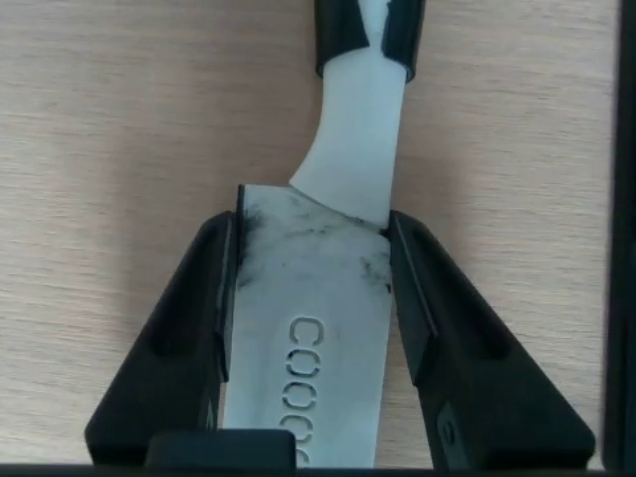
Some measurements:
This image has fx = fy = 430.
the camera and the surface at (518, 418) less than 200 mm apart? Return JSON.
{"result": true}
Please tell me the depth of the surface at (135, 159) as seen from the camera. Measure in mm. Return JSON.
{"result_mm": 136}
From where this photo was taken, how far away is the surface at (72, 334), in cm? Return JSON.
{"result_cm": 13.8}
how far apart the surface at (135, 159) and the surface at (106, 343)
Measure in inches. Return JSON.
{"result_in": 2.4}
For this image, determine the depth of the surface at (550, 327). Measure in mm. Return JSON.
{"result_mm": 146}
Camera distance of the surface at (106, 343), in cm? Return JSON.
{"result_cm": 13.8}
